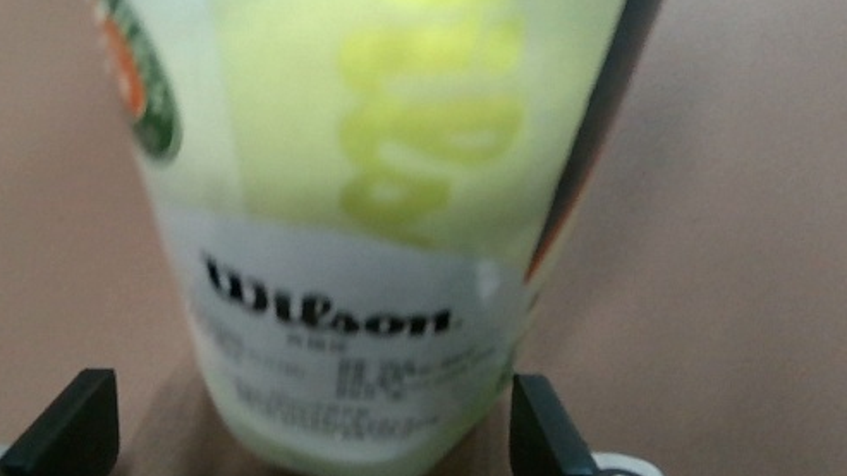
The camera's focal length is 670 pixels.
* **gripper line-up move for the printed logo @ (129, 47):** 1.8 centimetres left, 8.4 centimetres up.
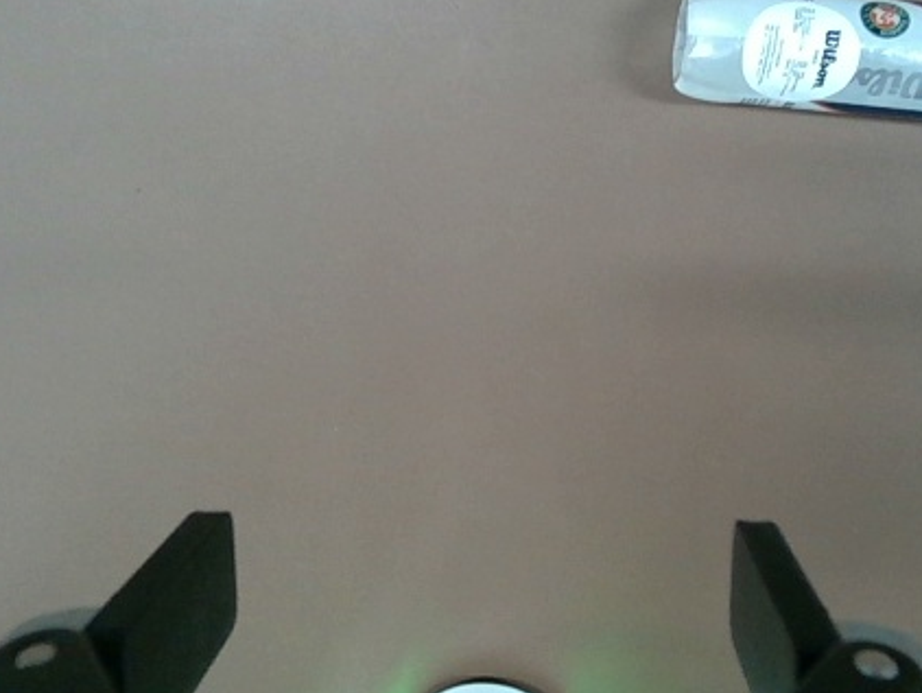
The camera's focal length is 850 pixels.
* **gripper line-up move for the can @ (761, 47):** 14.4 centimetres right, 15.2 centimetres up.
